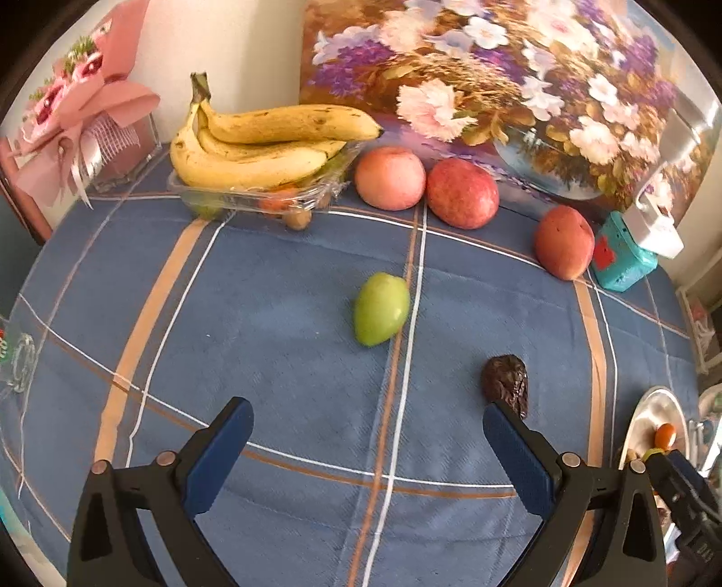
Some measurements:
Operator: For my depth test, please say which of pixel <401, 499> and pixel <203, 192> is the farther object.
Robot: I'd go with pixel <203, 192>.
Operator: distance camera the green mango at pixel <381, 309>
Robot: Roughly 19 centimetres.
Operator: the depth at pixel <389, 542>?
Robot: Maybe 14 centimetres.
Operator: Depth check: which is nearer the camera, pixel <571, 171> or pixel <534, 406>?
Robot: Pixel <534, 406> is closer to the camera.
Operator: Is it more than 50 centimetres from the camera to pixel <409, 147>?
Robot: no
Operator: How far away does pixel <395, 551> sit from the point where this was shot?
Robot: Its depth is about 14 centimetres.
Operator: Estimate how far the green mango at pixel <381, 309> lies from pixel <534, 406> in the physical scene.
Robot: Close to 15 centimetres.
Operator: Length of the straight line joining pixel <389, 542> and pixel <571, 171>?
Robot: It's about 42 centimetres.
